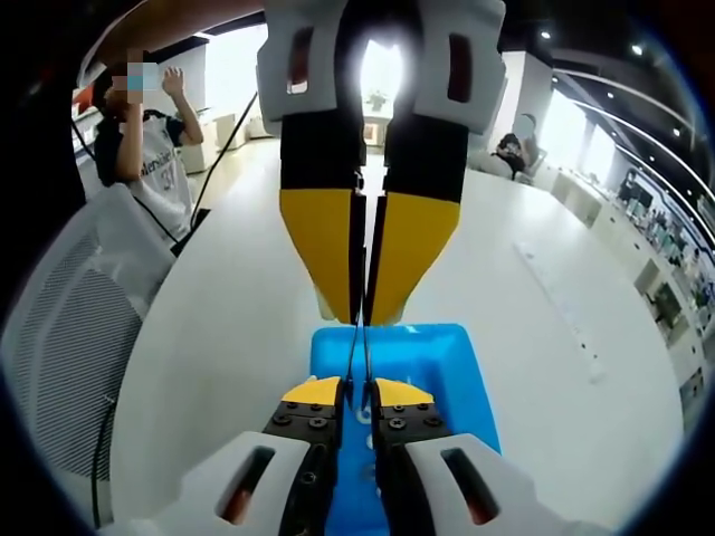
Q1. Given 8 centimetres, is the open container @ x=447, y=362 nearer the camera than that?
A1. no

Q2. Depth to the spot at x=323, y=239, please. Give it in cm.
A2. Approximately 7 centimetres.

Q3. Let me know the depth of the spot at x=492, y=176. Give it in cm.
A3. It's 72 centimetres away.

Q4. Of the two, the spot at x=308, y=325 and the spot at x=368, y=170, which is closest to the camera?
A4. Going with the spot at x=308, y=325.

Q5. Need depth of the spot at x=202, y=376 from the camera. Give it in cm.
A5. Approximately 17 centimetres.

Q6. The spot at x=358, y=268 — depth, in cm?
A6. Depth: 7 centimetres.

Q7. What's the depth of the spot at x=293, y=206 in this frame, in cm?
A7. Roughly 6 centimetres.

